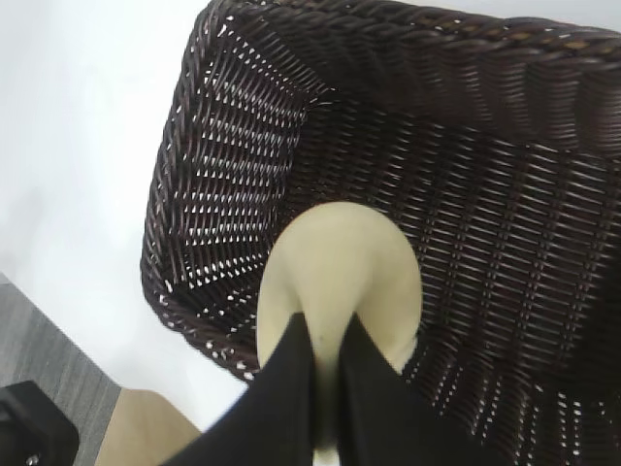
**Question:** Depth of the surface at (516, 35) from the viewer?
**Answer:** 208 mm

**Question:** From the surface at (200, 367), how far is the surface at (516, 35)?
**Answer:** 314 mm

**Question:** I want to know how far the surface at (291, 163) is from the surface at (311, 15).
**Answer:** 130 mm

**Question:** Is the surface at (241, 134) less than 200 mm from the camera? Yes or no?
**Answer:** No

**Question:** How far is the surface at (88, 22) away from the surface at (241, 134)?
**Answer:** 261 mm

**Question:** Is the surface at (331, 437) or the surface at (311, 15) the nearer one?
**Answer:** The surface at (331, 437)

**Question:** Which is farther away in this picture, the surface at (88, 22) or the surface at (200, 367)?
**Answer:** The surface at (88, 22)

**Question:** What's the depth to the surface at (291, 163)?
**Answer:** 362 mm

